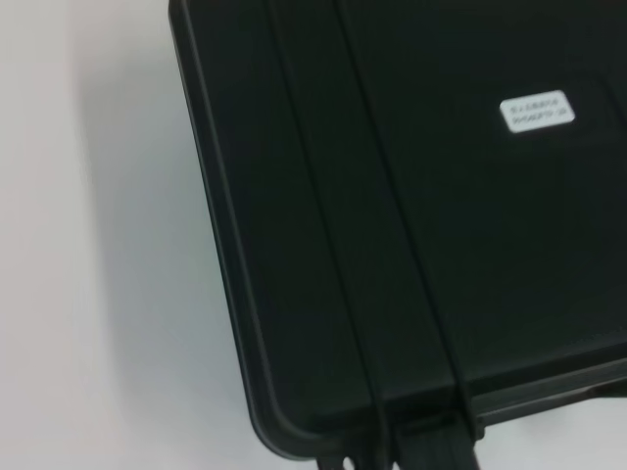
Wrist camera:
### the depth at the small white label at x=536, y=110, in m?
0.232 meters

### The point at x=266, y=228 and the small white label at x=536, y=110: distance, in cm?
11.5 centimeters

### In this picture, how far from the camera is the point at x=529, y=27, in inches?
9.9 inches

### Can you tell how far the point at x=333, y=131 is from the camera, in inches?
8.6 inches

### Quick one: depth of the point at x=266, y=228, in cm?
20.1 centimeters

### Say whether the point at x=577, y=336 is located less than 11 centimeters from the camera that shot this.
Nope

